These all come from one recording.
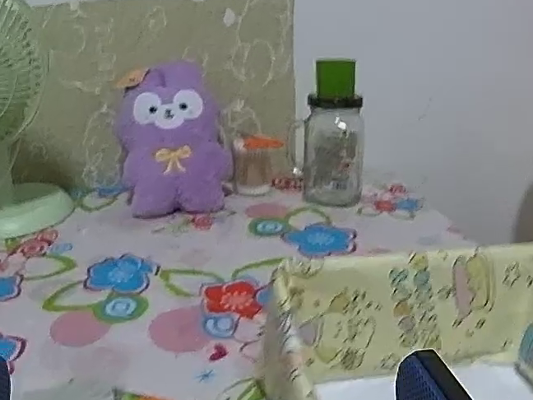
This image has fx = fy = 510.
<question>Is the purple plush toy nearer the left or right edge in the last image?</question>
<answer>left</answer>
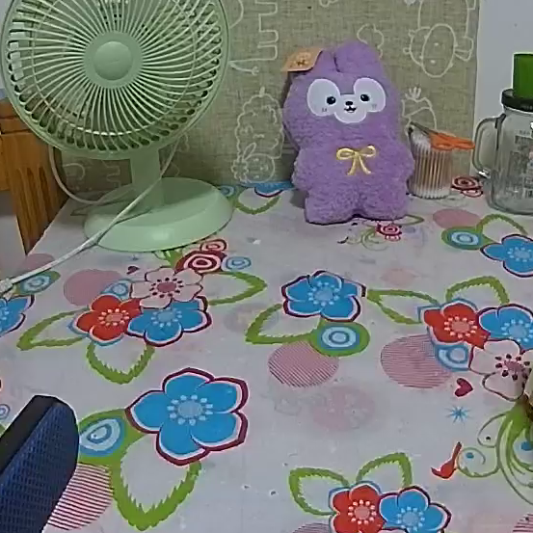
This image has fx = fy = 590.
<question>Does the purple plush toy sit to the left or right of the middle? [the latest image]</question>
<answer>right</answer>
